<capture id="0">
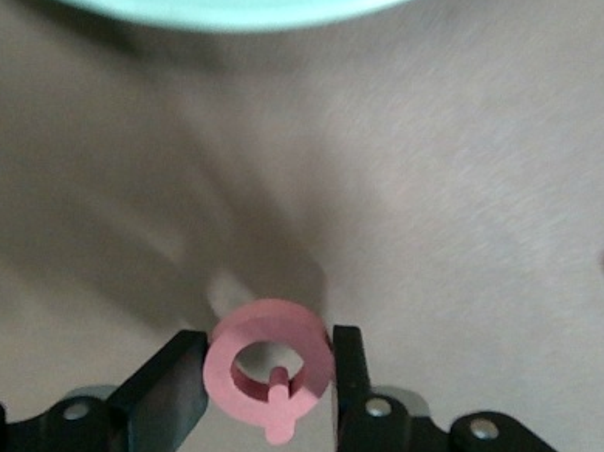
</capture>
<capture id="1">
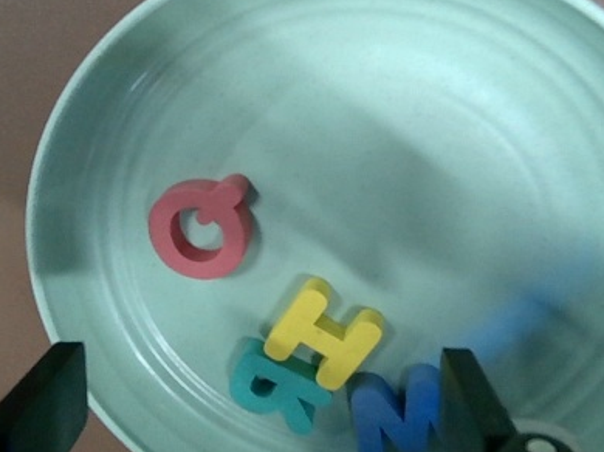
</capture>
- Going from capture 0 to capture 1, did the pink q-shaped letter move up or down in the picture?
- Up
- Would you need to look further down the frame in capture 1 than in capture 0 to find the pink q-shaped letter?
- No
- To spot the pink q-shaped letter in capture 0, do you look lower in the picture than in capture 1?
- Yes
